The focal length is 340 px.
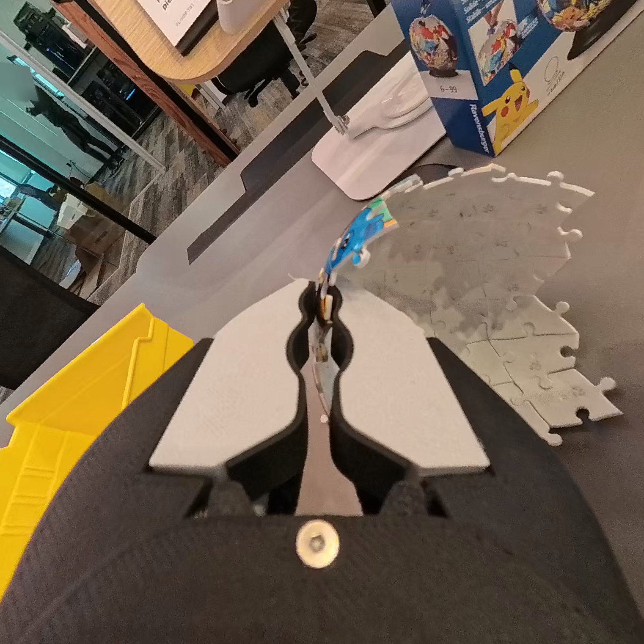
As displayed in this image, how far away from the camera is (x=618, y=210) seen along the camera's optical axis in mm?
187

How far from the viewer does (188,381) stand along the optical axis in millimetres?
81

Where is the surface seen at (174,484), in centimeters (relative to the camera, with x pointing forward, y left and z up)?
(6.1, 2.6, -2.8)

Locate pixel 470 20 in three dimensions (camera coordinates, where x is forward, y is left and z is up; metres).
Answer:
(0.184, -0.083, 0.170)

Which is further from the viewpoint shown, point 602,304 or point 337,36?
point 337,36

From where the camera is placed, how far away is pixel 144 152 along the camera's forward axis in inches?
137.06

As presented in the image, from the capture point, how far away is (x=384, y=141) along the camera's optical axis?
339mm

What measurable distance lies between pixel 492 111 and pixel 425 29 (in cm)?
6.9

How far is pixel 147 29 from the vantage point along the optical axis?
0.245 meters

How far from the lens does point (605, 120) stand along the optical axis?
21.4 cm

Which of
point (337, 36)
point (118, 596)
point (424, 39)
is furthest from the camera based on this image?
point (337, 36)

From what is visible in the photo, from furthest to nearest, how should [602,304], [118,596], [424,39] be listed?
[424,39], [602,304], [118,596]

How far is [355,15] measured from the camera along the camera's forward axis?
98.39 inches

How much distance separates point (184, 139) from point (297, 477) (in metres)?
4.477

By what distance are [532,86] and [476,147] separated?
0.157 ft

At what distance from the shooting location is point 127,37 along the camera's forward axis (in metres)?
0.250

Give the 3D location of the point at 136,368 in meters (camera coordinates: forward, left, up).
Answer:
(0.227, 0.123, -0.030)

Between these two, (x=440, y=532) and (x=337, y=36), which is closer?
(x=440, y=532)

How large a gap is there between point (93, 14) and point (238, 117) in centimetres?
181.2

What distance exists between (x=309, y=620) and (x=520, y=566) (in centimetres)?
2.9

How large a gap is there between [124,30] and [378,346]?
1.061ft

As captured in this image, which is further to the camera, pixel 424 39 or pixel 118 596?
pixel 424 39

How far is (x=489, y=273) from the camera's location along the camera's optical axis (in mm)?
180
